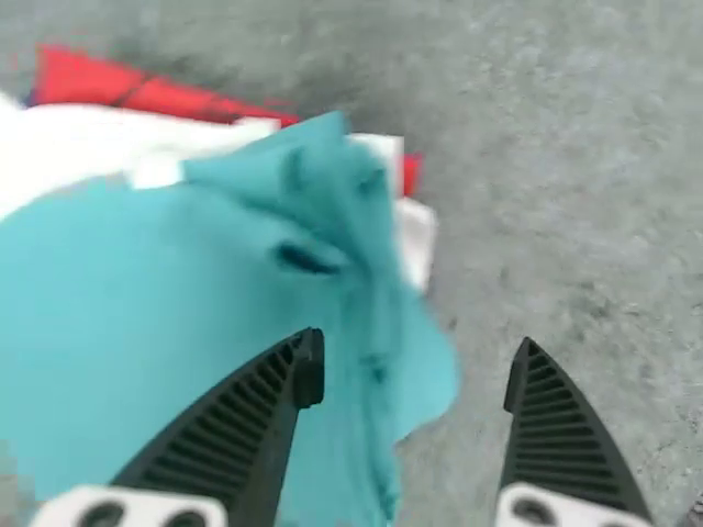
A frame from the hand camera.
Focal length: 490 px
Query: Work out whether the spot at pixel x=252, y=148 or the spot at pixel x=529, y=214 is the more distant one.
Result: The spot at pixel x=529, y=214.
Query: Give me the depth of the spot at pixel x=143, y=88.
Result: About 19.6 centimeters.
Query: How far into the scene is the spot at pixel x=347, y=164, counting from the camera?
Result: About 15.3 centimeters.
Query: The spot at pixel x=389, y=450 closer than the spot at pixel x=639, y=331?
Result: Yes.
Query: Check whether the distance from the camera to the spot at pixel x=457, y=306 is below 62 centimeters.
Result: Yes.
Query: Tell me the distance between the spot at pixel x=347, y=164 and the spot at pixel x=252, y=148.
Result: About 3.3 centimeters.
